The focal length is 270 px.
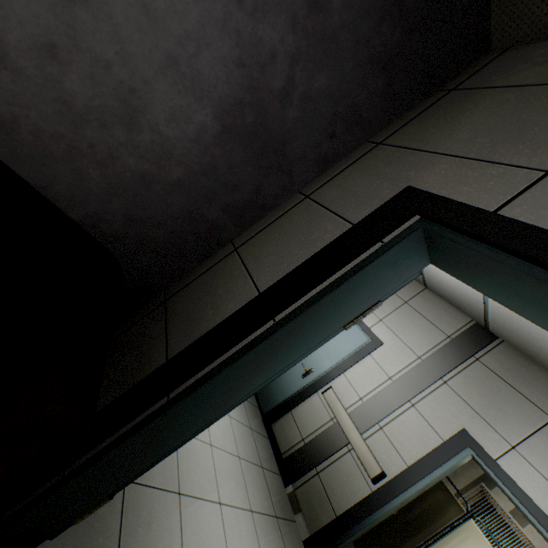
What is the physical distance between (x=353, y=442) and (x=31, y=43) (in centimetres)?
424

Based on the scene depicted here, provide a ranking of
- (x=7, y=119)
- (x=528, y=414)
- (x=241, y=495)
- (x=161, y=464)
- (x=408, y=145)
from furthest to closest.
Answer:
(x=528, y=414)
(x=241, y=495)
(x=161, y=464)
(x=408, y=145)
(x=7, y=119)

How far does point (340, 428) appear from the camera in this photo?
3.62 metres

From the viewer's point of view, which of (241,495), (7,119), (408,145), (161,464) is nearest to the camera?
(7,119)

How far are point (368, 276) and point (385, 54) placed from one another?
3.97 feet

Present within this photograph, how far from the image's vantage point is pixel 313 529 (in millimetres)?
3098

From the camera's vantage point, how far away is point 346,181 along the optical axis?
1.41m

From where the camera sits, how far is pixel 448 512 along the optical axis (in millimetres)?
3660

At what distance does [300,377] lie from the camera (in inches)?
174

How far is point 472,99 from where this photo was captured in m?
1.33

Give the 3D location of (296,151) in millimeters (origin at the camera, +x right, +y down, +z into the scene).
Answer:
(122, -662, 1477)

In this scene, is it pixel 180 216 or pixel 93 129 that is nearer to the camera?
pixel 93 129

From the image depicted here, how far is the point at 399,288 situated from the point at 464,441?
2887 millimetres

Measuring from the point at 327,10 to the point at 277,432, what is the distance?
449 centimetres

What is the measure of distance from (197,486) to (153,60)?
2.82 meters

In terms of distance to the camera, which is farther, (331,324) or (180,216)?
(180,216)

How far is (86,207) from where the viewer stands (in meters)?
1.27

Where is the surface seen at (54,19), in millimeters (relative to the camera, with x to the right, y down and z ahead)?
(-771, -894, 961)

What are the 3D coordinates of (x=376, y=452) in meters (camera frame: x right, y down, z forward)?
(1.22, 2.14, 3.28)

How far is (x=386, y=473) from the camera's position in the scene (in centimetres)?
311

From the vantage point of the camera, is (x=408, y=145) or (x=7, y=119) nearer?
(x=7, y=119)

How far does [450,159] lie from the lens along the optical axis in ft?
3.67

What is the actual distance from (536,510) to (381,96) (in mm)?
3624
